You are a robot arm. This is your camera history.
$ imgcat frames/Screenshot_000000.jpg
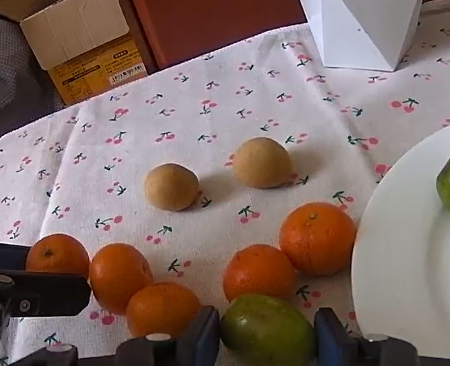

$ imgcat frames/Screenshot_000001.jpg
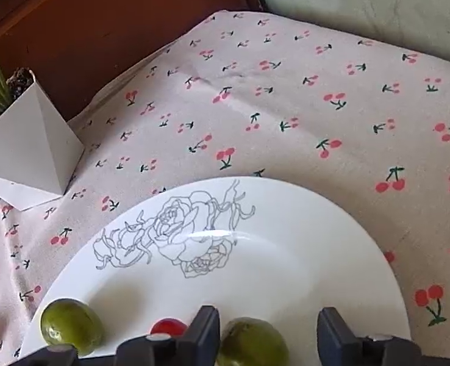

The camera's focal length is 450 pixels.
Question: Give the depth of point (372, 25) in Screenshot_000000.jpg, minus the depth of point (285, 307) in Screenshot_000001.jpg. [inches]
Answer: 3.5in

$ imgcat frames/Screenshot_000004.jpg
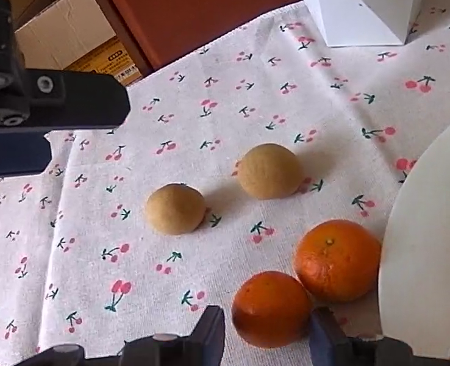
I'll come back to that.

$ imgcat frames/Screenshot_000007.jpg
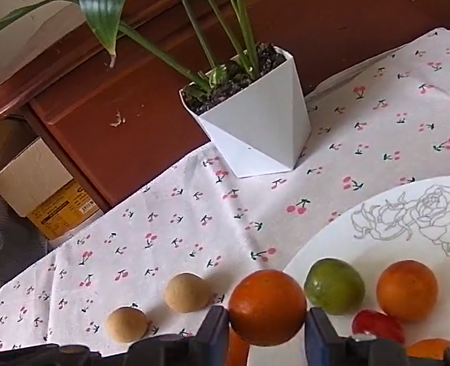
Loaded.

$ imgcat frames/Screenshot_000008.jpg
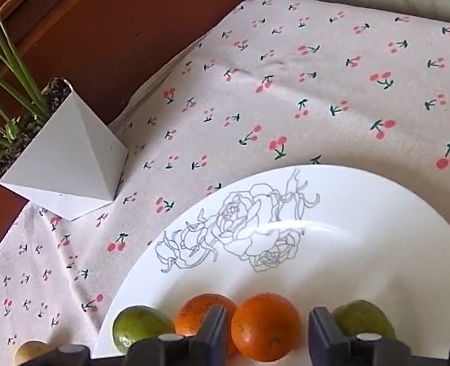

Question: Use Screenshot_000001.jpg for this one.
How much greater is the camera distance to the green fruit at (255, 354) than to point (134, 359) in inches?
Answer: 2.6in

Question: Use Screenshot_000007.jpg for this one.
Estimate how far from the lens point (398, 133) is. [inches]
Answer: 13.2in

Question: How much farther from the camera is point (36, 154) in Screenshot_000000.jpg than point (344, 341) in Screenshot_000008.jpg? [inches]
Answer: 9.4in

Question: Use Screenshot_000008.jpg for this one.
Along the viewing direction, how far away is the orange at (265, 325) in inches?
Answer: 6.8in

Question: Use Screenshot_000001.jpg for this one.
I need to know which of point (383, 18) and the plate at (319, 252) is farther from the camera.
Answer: point (383, 18)

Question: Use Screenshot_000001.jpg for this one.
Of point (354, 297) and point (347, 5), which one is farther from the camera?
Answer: point (347, 5)

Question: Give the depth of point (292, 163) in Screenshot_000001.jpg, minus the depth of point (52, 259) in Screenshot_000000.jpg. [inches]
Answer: 2.3in

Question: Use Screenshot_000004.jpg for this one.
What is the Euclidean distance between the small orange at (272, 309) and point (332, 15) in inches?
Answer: 8.1in

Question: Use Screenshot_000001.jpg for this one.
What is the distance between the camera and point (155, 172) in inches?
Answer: 11.9in

